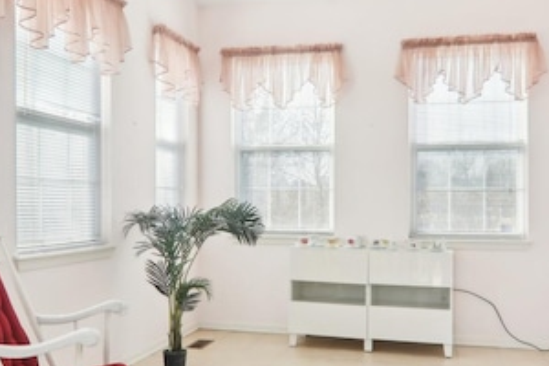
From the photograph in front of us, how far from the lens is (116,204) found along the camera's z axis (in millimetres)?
3893

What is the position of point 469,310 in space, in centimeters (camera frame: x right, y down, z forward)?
(153, 100, 451)

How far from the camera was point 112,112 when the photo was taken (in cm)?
387

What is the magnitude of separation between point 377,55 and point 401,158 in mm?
849

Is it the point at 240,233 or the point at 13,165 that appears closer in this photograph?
the point at 13,165

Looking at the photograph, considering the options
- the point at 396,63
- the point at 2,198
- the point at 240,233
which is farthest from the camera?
the point at 396,63

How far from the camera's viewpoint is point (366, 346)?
4367mm

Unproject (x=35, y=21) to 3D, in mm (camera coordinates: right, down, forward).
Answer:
(-1177, -794, 3021)

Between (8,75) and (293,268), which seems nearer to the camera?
(8,75)

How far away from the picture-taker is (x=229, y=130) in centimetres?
509

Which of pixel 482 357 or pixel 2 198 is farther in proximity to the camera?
pixel 482 357

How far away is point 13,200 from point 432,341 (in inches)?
116

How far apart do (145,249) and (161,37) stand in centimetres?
156

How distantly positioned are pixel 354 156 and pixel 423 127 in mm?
601

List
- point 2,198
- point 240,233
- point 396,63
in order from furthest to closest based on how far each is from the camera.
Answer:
point 396,63, point 240,233, point 2,198

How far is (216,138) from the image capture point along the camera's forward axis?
5108 mm

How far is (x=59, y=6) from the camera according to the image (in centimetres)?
318

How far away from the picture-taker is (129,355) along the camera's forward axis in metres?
4.00

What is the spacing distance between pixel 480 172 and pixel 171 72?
2.50 meters

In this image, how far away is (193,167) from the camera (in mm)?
5025

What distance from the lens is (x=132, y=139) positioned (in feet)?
13.4

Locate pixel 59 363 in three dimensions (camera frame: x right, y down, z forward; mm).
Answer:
(-1215, 1028, 3352)

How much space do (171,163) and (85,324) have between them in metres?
1.62
